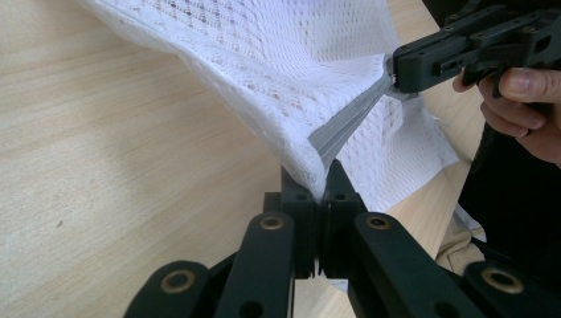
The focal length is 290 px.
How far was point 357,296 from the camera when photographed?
0.071 meters

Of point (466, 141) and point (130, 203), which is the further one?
point (466, 141)

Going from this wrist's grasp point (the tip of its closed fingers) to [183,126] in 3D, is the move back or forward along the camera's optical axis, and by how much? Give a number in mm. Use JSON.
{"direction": "forward", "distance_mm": 31}

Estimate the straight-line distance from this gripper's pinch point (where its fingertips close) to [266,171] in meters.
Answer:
0.055

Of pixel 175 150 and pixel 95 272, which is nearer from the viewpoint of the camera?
pixel 95 272

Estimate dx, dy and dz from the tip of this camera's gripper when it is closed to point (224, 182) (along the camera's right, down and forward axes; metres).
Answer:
(-0.039, 0.004, 0.034)

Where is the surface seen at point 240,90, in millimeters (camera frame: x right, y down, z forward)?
(-13, -23, 96)

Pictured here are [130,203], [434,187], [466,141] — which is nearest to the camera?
[130,203]

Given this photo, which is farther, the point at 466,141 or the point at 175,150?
the point at 466,141

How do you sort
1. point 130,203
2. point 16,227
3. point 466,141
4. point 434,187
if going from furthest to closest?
point 466,141
point 434,187
point 130,203
point 16,227

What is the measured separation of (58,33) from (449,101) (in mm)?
408

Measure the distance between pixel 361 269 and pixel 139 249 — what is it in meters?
0.090

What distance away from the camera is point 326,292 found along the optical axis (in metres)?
0.161

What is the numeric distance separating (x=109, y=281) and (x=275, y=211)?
0.073 meters

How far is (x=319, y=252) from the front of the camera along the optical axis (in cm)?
8.4

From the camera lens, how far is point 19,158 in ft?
0.337

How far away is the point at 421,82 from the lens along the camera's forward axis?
171mm

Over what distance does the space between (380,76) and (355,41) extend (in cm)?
10.6

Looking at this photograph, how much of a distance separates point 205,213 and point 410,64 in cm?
14.2

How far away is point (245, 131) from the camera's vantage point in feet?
0.544

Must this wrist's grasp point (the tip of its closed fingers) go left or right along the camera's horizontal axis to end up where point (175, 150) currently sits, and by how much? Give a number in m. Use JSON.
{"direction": "left", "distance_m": 0.060}

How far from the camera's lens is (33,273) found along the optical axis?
95 mm

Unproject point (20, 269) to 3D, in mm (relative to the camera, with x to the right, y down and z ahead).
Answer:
(-85, 36, 94)

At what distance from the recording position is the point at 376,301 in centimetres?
6.4

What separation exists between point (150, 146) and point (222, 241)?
0.183 feet

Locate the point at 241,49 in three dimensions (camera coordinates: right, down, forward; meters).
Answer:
(-0.024, -0.067, 0.175)

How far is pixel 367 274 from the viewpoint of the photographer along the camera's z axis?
6.6cm
